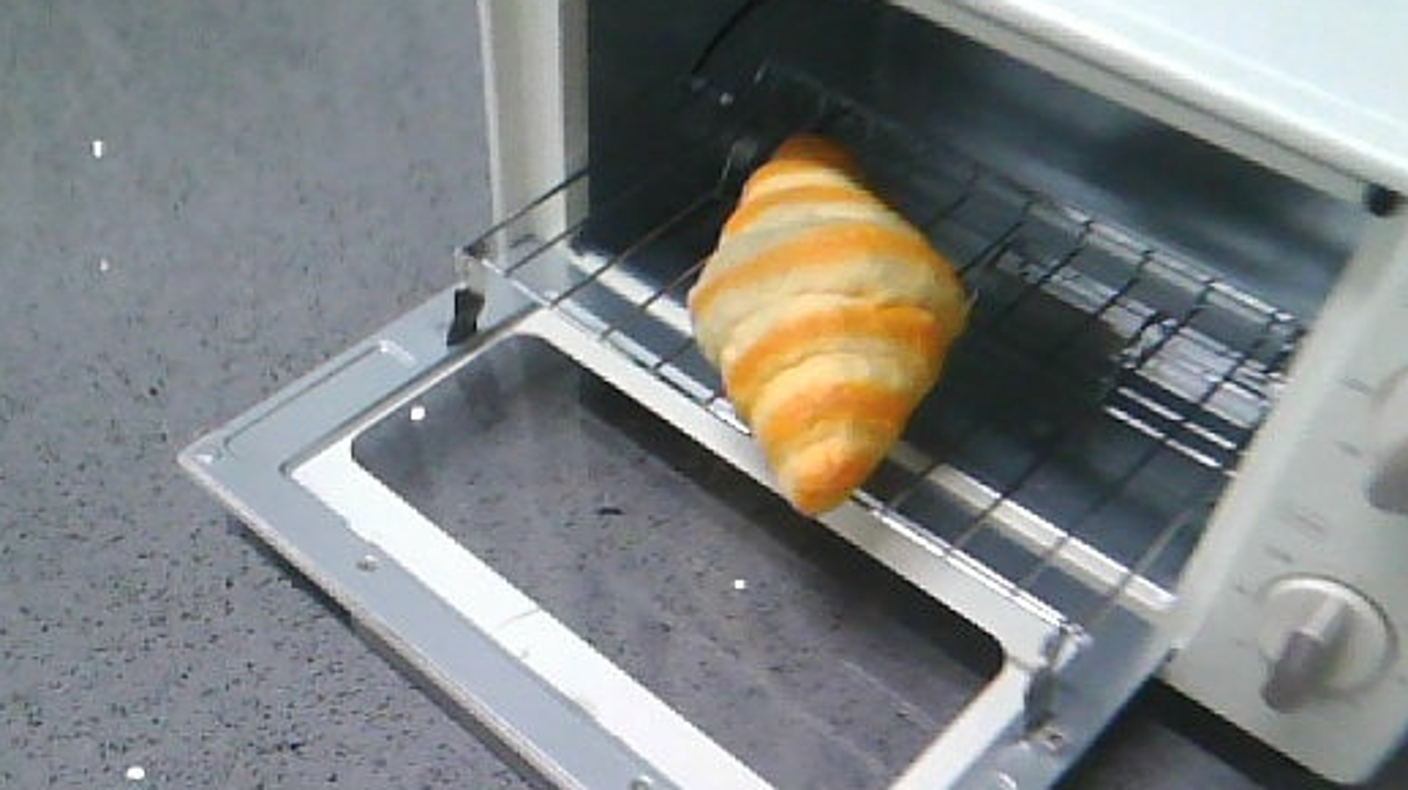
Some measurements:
Width across the bread, please. Give it in cm. Reply in plain English. Looks like 7.4 cm.
